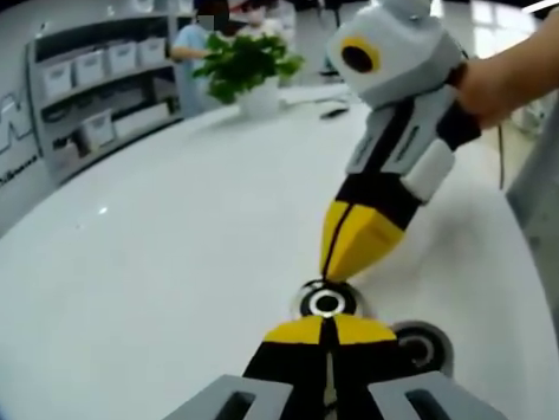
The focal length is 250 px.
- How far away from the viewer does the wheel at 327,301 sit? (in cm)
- 13.3 centimetres or so.
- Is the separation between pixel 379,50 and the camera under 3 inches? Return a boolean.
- false
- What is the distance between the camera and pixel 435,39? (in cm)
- It's roughly 9.8 centimetres from the lens.
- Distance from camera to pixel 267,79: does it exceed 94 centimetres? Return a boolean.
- false
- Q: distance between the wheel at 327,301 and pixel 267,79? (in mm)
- Best guess: 742 millimetres.
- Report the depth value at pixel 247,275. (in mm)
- Somewhere near 190 millimetres.
